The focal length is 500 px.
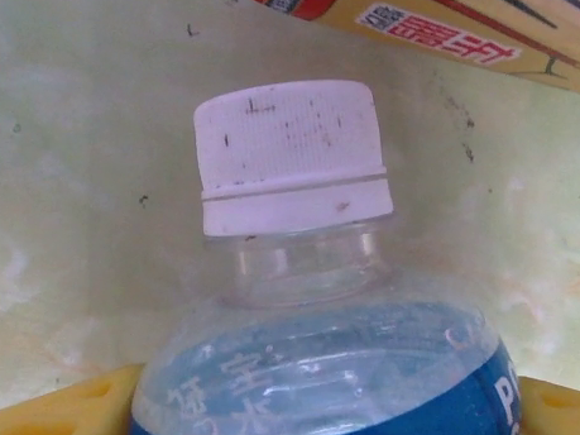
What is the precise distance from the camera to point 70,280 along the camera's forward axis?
109mm

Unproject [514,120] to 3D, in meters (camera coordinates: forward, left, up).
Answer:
(0.123, -0.058, 0.025)

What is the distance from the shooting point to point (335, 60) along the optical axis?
0.376ft

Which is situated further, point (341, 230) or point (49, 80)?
point (49, 80)

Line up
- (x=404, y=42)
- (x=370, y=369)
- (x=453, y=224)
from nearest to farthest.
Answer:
(x=370, y=369)
(x=404, y=42)
(x=453, y=224)

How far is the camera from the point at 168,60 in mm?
109

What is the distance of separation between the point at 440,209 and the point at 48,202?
89mm

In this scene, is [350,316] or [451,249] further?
[451,249]

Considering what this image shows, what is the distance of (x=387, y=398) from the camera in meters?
0.06

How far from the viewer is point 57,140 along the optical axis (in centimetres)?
10.6

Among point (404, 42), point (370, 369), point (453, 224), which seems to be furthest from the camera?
point (453, 224)

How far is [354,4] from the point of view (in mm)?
82

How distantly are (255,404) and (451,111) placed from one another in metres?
0.09

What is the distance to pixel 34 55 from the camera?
10.5cm

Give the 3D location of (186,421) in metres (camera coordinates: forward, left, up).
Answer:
(0.068, 0.014, -0.028)

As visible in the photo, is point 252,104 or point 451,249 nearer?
point 252,104

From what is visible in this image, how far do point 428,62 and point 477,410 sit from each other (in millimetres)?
84

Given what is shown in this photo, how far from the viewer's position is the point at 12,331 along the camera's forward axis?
108mm

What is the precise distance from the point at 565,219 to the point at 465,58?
0.193 ft

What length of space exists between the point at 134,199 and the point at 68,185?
0.01 meters

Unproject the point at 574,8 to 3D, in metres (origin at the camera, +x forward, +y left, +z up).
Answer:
(0.074, -0.044, 0.033)

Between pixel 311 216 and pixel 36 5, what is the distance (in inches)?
3.00

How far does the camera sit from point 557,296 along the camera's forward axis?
0.13 metres
